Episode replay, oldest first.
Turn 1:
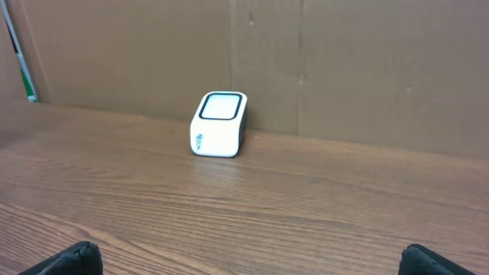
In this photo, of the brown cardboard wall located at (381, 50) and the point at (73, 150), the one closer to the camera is the brown cardboard wall located at (381, 50).
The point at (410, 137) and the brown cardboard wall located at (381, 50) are 16.8 centimeters apart.
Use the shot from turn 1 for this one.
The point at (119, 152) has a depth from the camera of 60.3 centimeters.
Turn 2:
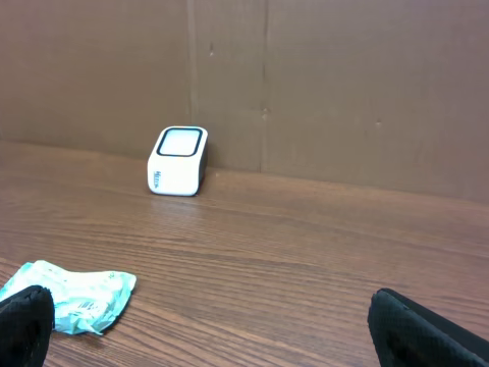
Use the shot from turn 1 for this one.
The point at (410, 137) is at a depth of 56.6 centimeters.
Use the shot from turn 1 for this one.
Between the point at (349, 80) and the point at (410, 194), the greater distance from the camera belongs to the point at (349, 80).
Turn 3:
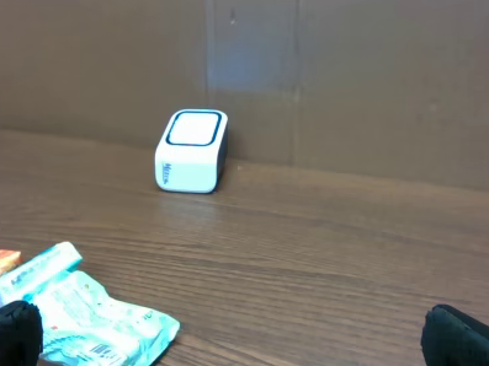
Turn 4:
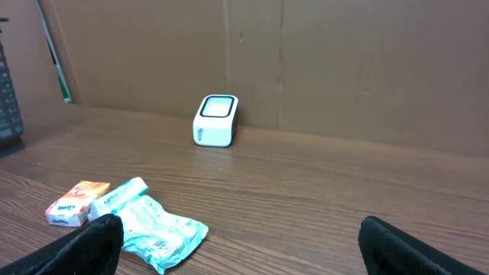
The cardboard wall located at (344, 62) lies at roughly 53.5 centimeters from the camera.
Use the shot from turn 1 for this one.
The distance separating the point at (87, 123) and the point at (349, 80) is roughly 60.6 centimeters.
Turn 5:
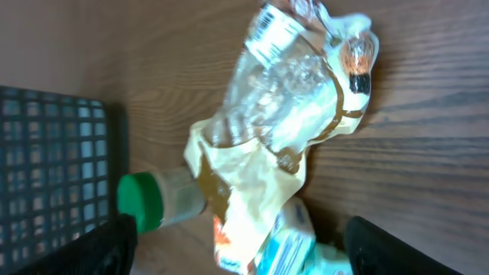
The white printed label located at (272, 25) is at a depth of 19.7 centimeters.
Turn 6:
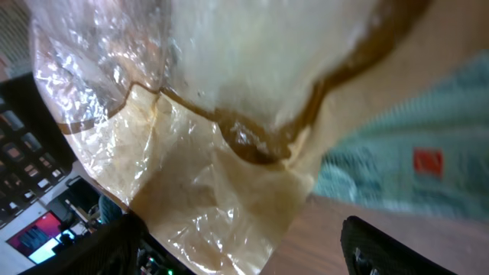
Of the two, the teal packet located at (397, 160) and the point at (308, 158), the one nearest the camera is the teal packet located at (397, 160).
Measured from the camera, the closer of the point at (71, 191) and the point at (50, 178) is the point at (50, 178).
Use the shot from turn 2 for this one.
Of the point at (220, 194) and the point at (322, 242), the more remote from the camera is the point at (220, 194).
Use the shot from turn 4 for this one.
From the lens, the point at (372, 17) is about 48.5 centimeters away.
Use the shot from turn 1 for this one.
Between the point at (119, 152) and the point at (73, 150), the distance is 9.8 centimeters.
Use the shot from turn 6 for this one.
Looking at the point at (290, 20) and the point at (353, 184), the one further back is the point at (353, 184).
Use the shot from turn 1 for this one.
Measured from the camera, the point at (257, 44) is 61.7 centimeters away.
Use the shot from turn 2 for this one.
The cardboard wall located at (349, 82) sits 55.3 centimeters from the camera.
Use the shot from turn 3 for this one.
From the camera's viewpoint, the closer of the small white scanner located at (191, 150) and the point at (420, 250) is the point at (420, 250).
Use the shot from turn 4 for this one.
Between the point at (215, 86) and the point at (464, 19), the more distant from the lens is the point at (215, 86).
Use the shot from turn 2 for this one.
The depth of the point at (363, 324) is 32.8 centimeters.
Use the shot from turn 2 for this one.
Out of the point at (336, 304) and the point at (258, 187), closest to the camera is the point at (336, 304).
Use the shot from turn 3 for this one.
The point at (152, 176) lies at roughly 62.5 centimeters from the camera.
